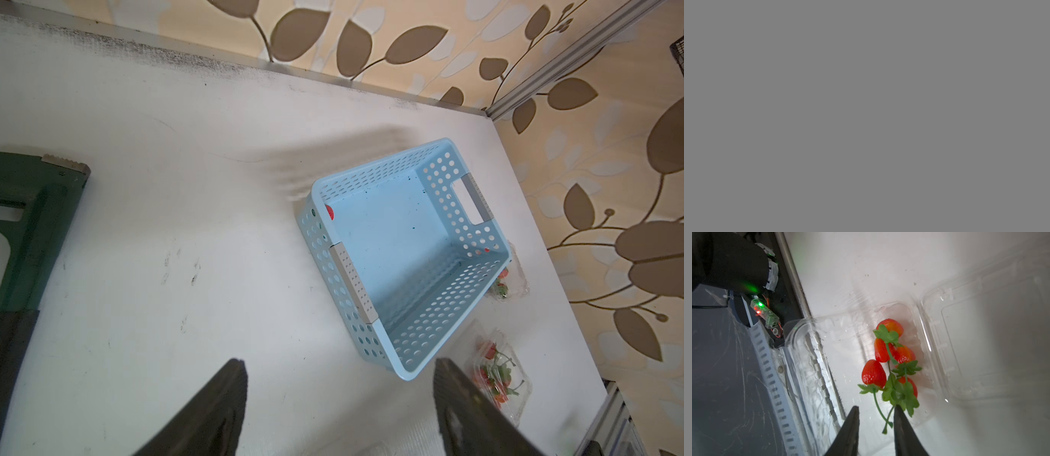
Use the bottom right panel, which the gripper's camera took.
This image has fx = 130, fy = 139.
Prompt: Which horizontal and vertical shift centers the end effector on the strawberry near (873, 375)?
Response: 0.1 cm right / 1.5 cm up

Prompt: Advance the TCP 5.7 cm along its approach direction: would it remain short of the strawberry near (873, 375)? Yes or no?
Response: No

